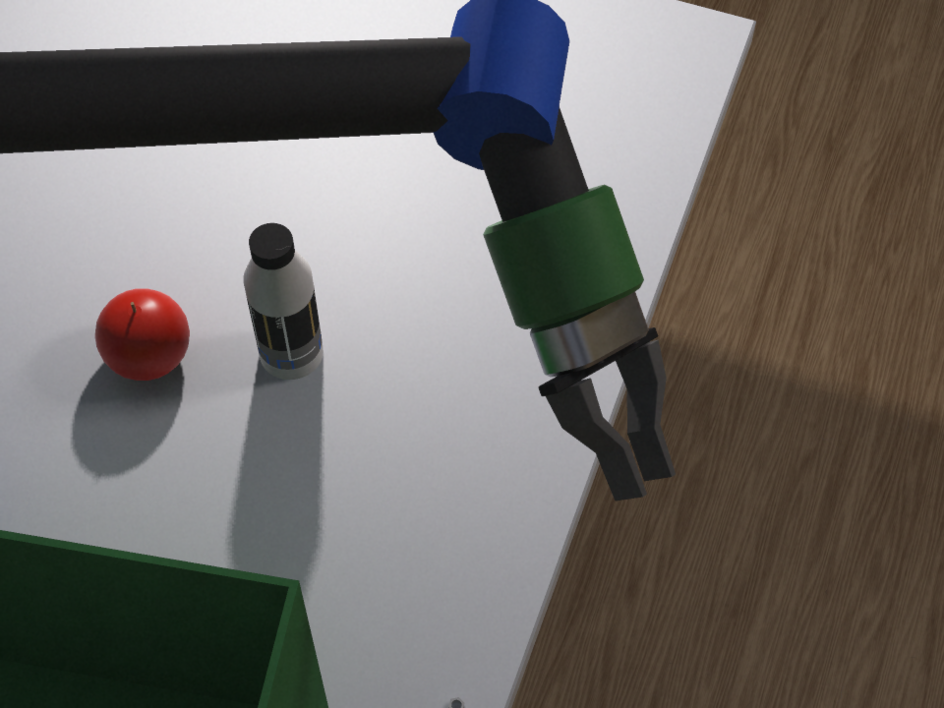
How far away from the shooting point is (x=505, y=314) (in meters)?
1.18

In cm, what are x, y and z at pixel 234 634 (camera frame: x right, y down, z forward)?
(-14.0, 16.5, 90.8)

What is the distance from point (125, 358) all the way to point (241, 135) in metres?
0.36

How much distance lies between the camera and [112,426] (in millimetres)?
1130

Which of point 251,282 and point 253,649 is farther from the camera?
point 251,282

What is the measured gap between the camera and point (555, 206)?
80.1cm

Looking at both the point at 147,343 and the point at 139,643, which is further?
the point at 147,343

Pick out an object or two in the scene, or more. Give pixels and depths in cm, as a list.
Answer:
- bottle [282,304]: 106.5 cm

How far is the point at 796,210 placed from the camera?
2.06 meters

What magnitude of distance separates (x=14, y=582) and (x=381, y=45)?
1.249 feet

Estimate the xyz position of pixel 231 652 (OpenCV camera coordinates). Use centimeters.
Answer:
(-14.6, 18.1, 93.6)

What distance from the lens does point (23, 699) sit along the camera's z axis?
1019 mm

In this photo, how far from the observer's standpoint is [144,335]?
3.615 ft

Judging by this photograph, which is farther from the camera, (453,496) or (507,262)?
(453,496)

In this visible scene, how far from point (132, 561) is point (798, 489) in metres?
1.16

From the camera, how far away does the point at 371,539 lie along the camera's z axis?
42.64 inches

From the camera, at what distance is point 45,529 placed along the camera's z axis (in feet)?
3.56

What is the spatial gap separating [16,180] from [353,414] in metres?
0.35
